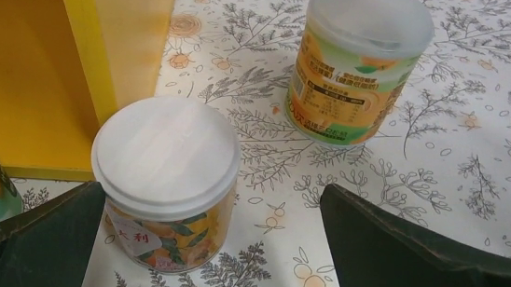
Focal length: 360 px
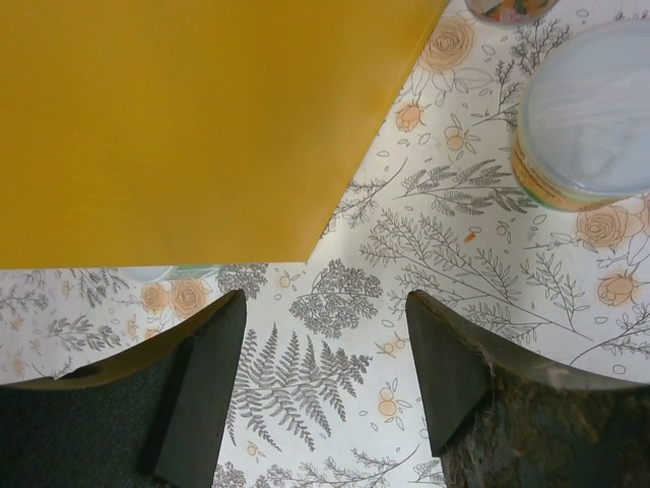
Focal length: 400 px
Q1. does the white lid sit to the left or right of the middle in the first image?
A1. left

